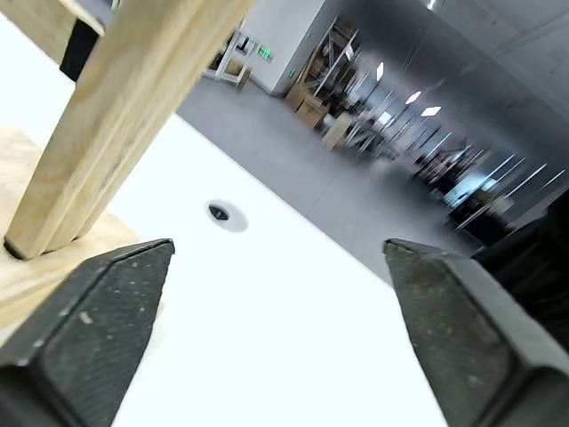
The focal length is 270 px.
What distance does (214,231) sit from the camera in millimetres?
301

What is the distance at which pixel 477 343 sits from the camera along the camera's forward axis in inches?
2.17

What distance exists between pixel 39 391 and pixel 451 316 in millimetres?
84

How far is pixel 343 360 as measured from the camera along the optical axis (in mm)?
270

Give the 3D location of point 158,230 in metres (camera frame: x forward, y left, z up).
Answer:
(0.256, 0.115, 0.000)

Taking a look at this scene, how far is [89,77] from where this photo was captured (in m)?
0.106

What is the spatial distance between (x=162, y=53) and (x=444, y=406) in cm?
14.4

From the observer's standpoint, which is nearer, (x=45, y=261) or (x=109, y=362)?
(x=109, y=362)

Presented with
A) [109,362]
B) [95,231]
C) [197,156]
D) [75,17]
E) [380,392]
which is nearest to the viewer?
[109,362]

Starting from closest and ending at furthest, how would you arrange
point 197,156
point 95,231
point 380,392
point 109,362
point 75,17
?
1. point 109,362
2. point 75,17
3. point 95,231
4. point 380,392
5. point 197,156

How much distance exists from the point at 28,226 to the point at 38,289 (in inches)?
1.54

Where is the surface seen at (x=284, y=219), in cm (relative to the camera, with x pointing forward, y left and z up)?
(41.1, -0.6, 1.7)

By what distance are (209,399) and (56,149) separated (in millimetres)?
163

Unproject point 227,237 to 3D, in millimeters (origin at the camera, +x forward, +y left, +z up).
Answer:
(306, 61, -7)

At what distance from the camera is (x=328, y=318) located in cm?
30.4

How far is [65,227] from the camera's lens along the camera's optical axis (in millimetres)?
154

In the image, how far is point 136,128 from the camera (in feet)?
0.419

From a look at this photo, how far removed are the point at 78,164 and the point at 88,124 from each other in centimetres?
2.0

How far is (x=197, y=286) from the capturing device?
234mm

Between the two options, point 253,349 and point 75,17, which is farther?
point 253,349

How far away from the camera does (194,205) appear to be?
314 mm

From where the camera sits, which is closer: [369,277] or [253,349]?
[253,349]

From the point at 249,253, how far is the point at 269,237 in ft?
0.173
